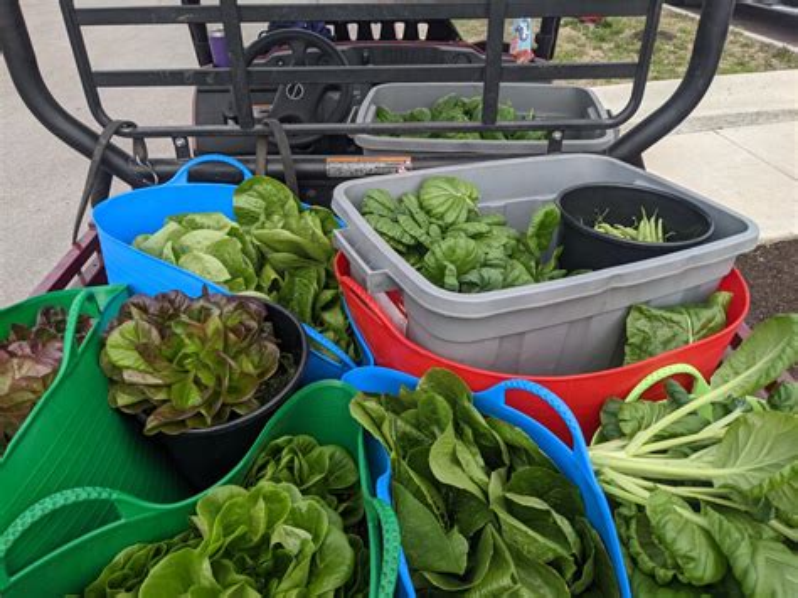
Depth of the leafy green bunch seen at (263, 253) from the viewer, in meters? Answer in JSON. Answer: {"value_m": 1.349}
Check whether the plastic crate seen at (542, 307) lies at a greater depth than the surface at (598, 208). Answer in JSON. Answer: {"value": false}
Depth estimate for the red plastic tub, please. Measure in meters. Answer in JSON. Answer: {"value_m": 1.079}
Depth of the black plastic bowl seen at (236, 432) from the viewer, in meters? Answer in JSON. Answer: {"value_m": 1.082}
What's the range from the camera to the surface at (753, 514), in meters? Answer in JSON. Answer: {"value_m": 1.004}
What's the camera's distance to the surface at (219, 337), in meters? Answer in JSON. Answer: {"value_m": 1.077}
